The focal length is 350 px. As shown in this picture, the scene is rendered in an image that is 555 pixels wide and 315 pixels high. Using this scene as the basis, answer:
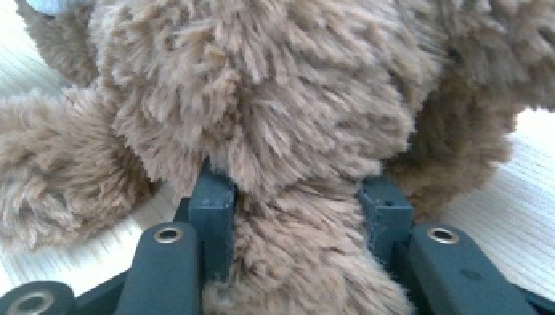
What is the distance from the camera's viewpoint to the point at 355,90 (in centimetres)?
7.2

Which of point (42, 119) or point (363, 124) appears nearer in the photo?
point (363, 124)

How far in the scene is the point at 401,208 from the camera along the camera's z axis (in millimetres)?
74

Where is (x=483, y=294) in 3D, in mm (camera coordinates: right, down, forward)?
(32, 21, 56)

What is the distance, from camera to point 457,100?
0.089 meters

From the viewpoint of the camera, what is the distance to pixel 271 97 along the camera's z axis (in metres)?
0.073

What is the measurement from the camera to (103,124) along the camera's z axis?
0.113 m

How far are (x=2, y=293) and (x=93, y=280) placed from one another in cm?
4.0

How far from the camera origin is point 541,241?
0.406 feet

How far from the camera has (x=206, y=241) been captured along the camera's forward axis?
2.82 inches

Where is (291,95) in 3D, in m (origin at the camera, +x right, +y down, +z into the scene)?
(0.003, -0.013, 0.072)

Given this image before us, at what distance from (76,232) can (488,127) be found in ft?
0.415

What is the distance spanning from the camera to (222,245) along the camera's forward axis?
72 millimetres

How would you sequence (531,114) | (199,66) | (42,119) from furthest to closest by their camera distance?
(531,114) → (42,119) → (199,66)

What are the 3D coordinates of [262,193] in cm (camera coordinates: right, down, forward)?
(-0.4, 0.8, 7.7)

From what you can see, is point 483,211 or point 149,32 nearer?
point 149,32

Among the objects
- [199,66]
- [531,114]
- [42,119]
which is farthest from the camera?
[531,114]

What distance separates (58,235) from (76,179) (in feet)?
0.064

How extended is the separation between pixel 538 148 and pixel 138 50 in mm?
157

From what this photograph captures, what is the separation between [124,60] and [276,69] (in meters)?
0.037

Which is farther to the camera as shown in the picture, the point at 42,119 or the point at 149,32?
the point at 42,119

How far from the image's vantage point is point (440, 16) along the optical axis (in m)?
0.076
